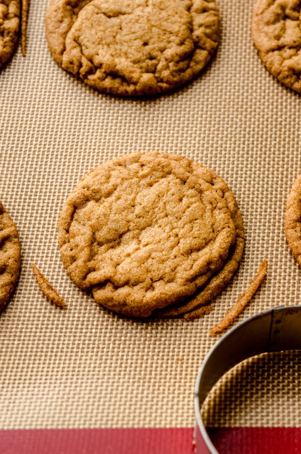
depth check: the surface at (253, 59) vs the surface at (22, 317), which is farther the surface at (253, 59)
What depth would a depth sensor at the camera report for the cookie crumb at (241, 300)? 32.2 cm
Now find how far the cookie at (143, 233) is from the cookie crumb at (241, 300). 5.0 cm
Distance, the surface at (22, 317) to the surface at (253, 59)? 16.6 cm
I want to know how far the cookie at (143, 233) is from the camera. 33.0 cm
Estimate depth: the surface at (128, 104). 36.6 cm
